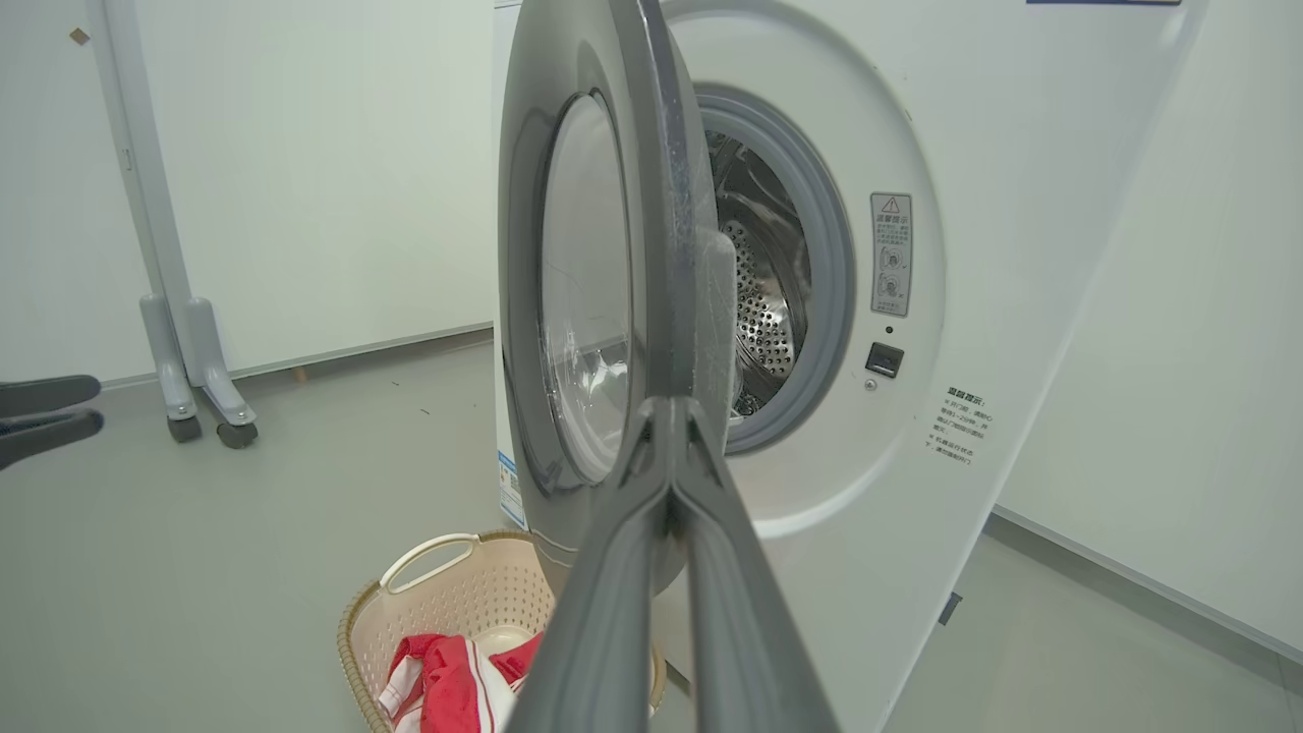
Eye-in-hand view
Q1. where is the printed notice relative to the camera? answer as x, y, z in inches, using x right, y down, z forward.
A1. 7.4, 0.4, 11.8

